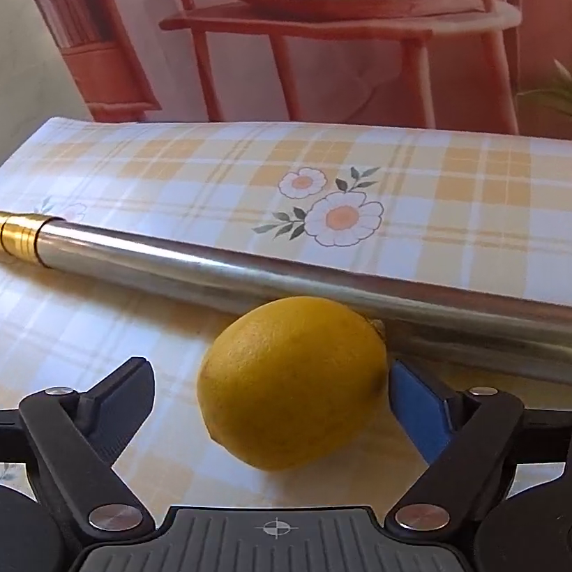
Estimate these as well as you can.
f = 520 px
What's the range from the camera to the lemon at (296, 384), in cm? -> 15 cm.
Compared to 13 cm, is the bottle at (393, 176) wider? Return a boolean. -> This photo doesn't show any bottle.
